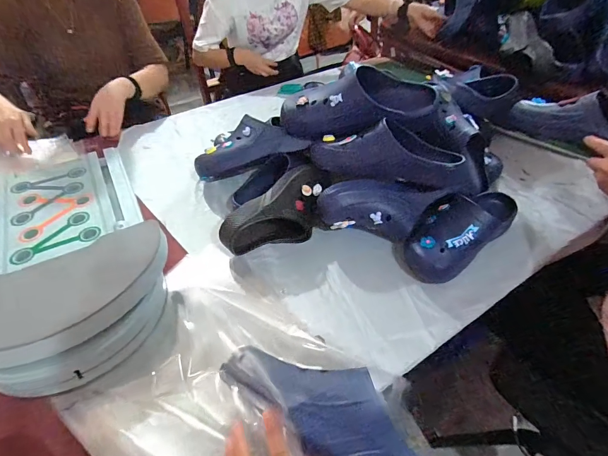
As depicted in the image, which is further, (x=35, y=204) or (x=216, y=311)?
(x=35, y=204)

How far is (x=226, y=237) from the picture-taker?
2.043 ft

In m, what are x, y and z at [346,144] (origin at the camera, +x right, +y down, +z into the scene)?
(0.080, -0.157, 0.660)

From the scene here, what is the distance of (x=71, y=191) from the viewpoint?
27.41 inches

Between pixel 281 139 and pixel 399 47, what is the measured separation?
2.537ft

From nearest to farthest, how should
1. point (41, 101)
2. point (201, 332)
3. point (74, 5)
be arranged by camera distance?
point (201, 332) < point (74, 5) < point (41, 101)

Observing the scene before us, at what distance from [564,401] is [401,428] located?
17.86 inches

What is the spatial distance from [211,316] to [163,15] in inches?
90.83

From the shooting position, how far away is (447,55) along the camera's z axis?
109.4 cm

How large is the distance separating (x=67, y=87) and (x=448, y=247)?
116.1 cm

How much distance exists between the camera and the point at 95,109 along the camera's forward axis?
0.85 m

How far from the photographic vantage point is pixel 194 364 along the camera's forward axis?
0.52 metres

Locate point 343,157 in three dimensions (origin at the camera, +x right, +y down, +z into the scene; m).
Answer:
(0.074, -0.134, 0.673)

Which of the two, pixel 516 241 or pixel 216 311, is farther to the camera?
pixel 516 241

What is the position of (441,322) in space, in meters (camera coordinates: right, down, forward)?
(0.224, 0.155, 0.577)

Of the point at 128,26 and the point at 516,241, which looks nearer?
the point at 516,241

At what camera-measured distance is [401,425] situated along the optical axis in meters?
1.02

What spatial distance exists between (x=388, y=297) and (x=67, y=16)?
111.0cm

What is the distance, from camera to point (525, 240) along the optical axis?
0.68 m

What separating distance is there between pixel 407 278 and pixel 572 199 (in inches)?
16.32

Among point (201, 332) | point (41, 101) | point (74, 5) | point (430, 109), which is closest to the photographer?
point (201, 332)

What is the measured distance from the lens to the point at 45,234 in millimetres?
626

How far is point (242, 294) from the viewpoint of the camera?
1.983 feet
